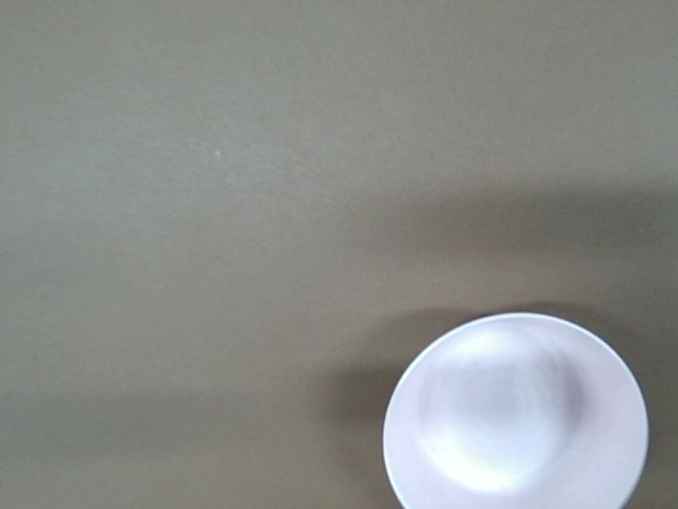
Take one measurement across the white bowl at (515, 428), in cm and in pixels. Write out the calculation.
True size ≈ 12.0 cm
Edges: (392, 482), (638, 388)
Size in pixels = sqrt((638 - 392)^2 + (482 - 388)^2) = 263 px
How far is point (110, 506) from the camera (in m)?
0.323
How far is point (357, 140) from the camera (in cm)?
28.6
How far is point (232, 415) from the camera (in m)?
0.313
